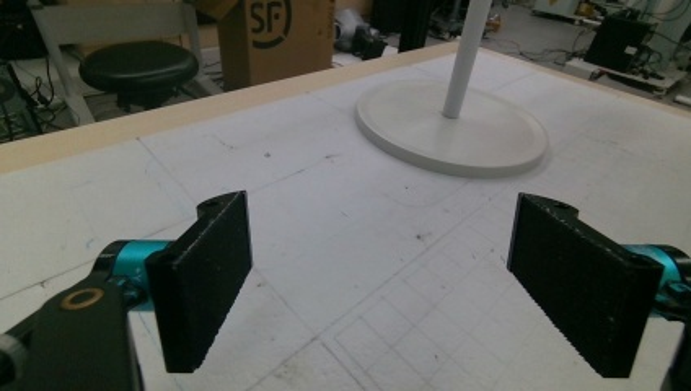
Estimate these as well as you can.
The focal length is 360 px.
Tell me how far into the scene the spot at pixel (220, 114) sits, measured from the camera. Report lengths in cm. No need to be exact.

38

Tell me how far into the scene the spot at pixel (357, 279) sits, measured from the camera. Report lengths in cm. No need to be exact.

22

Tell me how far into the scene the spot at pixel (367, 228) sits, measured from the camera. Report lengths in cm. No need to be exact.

26

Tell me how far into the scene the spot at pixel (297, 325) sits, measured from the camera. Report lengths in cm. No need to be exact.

19

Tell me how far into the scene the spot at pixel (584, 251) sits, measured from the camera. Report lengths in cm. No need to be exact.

7

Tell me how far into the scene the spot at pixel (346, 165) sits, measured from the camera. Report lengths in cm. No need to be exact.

32

